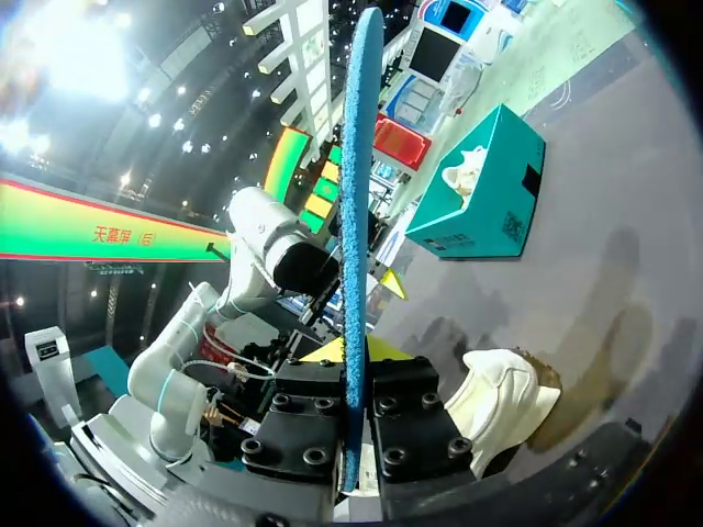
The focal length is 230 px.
Operator: Tell me how much more distant pixel (175, 303) is than the insole at (357, 220).
Robot: About 5.51 meters.
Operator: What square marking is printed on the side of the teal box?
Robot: A QR code
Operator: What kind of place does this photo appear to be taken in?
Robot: It looks like a large indoor exhibition hall with a dark ceiling and bright lights.
Operator: How far back from the lens is the shoe at (500, 406)?
Robot: About 0.14 meters.
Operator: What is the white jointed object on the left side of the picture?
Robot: It is a white robot arm.
